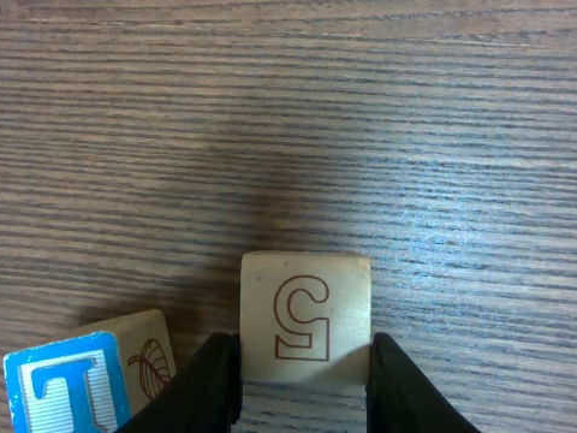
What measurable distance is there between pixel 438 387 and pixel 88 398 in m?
0.095

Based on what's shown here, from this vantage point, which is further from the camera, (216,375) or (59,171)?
(59,171)

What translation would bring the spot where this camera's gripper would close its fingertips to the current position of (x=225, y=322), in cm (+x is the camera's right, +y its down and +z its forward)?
(-1.9, -0.1, 2.6)

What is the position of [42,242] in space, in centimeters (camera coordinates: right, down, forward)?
(-8.1, 0.9, 12.9)

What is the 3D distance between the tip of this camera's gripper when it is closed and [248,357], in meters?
0.011

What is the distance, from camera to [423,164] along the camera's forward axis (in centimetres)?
11.8

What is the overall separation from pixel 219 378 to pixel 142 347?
0.037 meters

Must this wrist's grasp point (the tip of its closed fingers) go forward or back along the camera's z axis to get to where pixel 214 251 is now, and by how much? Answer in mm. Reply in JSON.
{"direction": "forward", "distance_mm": 28}

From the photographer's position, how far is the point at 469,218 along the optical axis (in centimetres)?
11.6

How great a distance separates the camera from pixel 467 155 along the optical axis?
0.117 meters

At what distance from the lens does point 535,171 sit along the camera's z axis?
0.115m

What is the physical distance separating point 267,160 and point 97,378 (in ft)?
0.245

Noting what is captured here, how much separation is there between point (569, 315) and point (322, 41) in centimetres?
11.1

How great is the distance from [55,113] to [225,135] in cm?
5.9

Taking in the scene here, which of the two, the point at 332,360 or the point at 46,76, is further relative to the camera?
the point at 46,76

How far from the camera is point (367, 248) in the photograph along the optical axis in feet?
0.390

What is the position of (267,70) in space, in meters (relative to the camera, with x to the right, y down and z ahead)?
(-0.007, -0.047, 0.125)

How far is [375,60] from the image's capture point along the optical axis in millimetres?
122

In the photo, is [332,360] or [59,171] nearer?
[332,360]

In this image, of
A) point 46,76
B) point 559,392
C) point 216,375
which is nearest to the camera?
point 216,375

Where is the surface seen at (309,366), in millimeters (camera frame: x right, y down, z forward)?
(5, 34, 89)

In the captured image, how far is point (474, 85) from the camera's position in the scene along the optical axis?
0.118m

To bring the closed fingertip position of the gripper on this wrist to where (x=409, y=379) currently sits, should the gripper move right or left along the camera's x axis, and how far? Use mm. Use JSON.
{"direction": "right", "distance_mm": 22}

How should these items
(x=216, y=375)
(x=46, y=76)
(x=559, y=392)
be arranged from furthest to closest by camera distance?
1. (x=46, y=76)
2. (x=559, y=392)
3. (x=216, y=375)

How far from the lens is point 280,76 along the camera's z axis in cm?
12.4

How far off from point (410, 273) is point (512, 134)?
0.052 m

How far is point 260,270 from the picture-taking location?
9.1 centimetres
